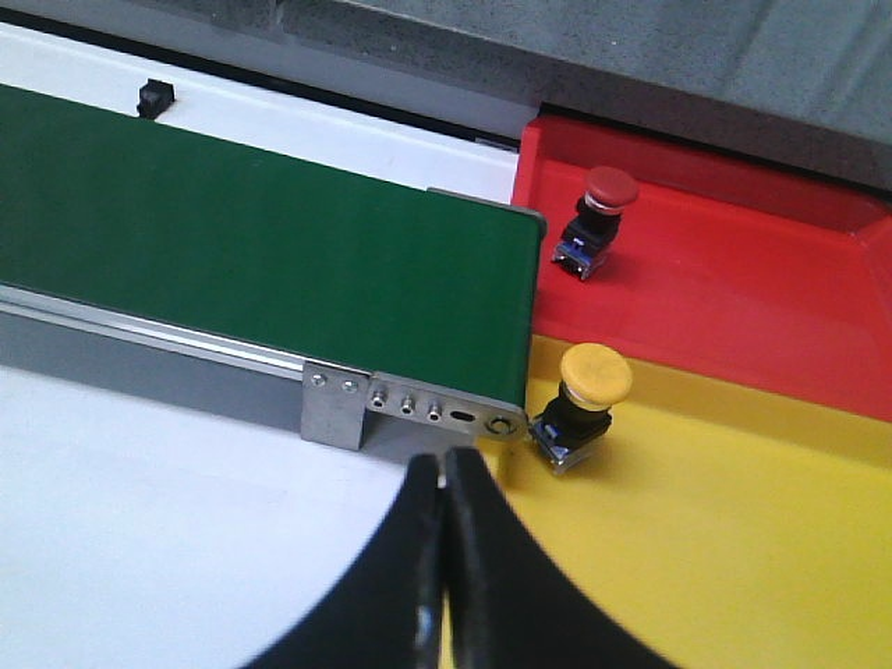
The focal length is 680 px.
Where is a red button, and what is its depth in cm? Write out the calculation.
Position in the image: (611, 187)
Edges: (587, 186), (637, 186)
Size in the image = 637 - 587 = 50 px
Actual size ≈ 3.5 cm
Depth = focal length × actual size / size in the image = 680 × 3.5 / 50 = 47.6 cm
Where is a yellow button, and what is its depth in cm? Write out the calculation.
Position in the image: (595, 375)
Edges: (585, 343), (609, 405)
Size in the image = √((609 - 585)² + (405 - 343)²) = 66 px
Actual size ≈ 3.6 cm
Depth = focal length × actual size / size in the image = 680 × 3.6 / 66 = 37.1 cm
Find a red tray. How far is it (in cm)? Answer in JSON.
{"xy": [747, 272], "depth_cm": 54.2}
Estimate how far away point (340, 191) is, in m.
0.418
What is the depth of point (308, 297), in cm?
36.0
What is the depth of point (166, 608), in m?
0.313
